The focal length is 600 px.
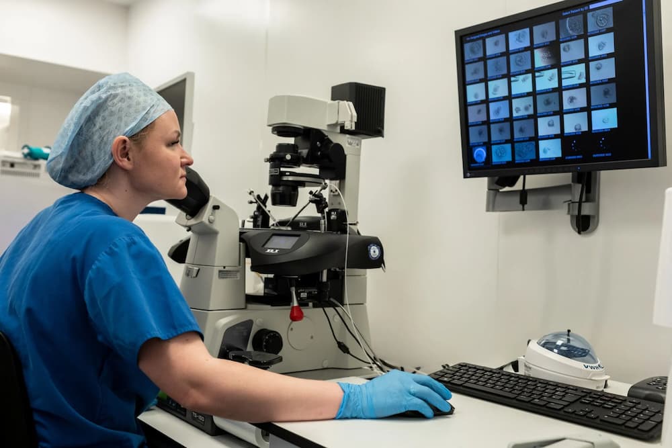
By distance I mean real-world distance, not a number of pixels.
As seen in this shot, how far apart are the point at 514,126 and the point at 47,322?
3.66 feet

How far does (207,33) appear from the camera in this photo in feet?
10.4

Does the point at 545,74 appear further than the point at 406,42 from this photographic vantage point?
No

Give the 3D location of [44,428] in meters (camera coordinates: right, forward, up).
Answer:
(-0.46, 0.93, -0.32)

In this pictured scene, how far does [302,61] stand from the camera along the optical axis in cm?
251

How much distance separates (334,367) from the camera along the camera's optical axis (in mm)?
1462

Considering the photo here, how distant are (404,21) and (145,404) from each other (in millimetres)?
1494

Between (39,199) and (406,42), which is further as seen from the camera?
(39,199)

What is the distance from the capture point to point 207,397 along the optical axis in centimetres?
93

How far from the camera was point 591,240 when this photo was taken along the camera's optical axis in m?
1.48

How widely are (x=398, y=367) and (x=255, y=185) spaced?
1308 millimetres

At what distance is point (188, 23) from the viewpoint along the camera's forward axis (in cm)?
334

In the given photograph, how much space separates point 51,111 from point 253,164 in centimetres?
170

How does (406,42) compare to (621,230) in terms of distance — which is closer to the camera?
(621,230)

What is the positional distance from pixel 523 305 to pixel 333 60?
4.03 feet

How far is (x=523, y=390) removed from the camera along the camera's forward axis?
112 centimetres

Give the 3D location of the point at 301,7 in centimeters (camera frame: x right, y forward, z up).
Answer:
(-15, 257, 94)

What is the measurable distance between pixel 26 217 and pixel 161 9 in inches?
66.9

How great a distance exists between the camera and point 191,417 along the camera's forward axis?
1.27m

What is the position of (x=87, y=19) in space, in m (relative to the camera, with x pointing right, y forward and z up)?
(-1.60, 3.84, 1.32)

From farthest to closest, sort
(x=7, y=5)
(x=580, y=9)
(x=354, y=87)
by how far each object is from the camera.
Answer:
(x=7, y=5), (x=354, y=87), (x=580, y=9)

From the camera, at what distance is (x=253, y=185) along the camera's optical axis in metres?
2.88

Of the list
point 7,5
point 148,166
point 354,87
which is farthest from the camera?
point 7,5
